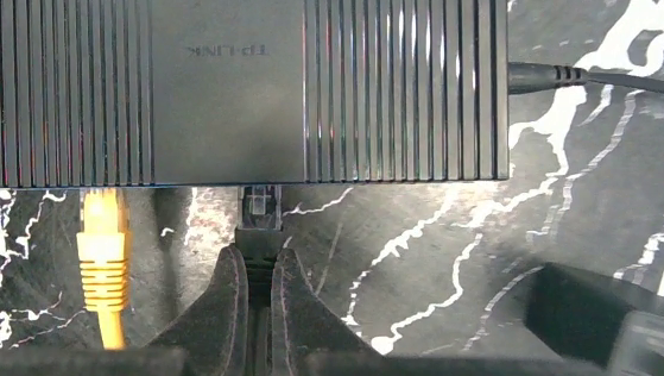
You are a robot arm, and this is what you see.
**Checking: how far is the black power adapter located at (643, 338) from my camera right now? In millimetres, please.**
140

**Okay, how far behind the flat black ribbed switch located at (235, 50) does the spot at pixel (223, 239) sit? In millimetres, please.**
57

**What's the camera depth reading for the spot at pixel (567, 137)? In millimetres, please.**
184

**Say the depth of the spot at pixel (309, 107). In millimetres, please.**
125

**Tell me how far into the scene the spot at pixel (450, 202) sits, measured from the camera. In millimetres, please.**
184

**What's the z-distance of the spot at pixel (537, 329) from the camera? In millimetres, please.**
184

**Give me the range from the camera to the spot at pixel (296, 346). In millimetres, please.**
78

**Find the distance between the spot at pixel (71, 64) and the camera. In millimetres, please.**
120

